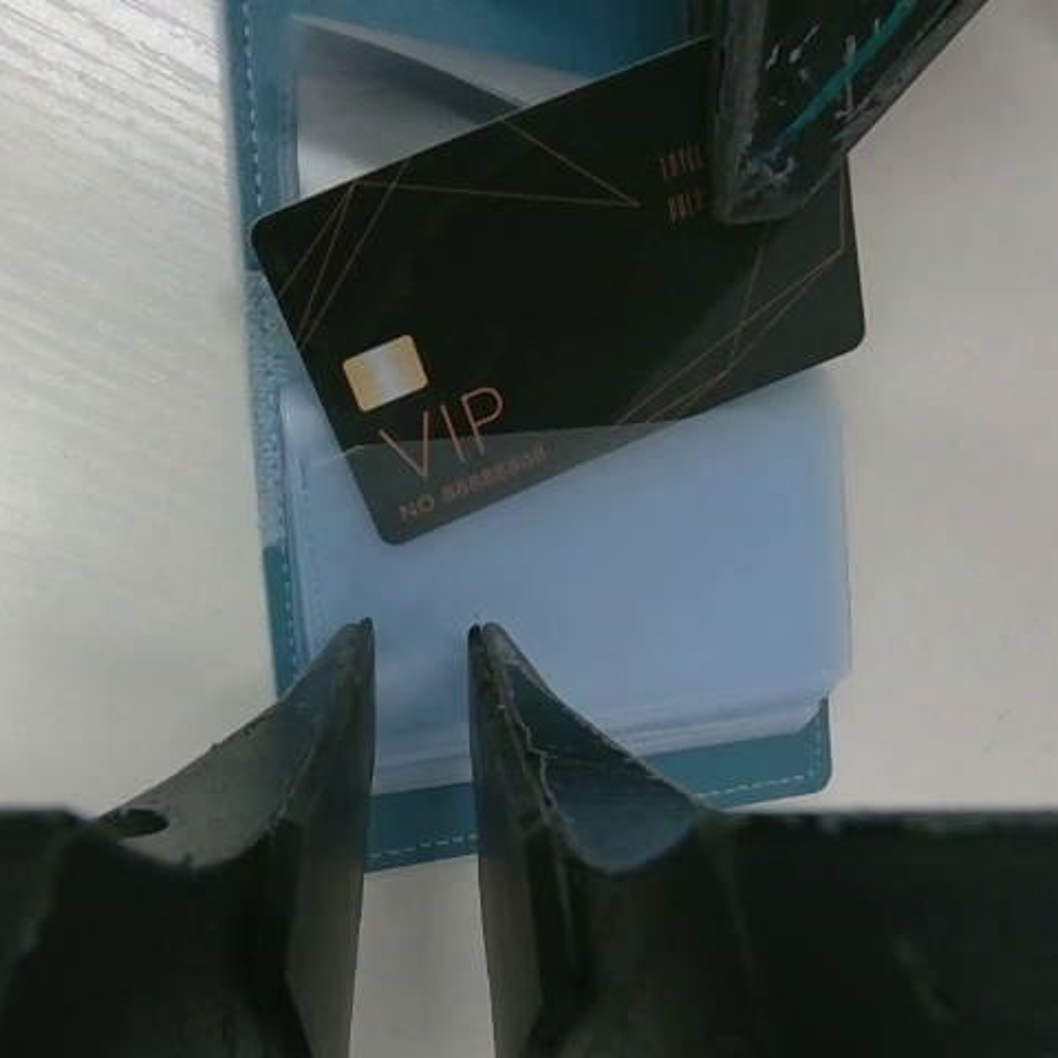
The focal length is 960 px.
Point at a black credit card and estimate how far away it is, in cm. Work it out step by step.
Position in the image: (527, 307)
Endpoints: (509, 118), (644, 432)
Size in pixels = √((644 − 509)² + (432 − 118)²) = 342 px
Actual size ≈ 5.2 cm
Distance = focal length × actual size ÷ size in pixels = 960 × 5.2 ÷ 342 = 14.6 cm
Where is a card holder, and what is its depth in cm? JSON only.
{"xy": [651, 567], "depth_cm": 16.5}
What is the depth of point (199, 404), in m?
0.15
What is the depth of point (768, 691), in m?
0.17
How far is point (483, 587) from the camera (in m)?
0.16
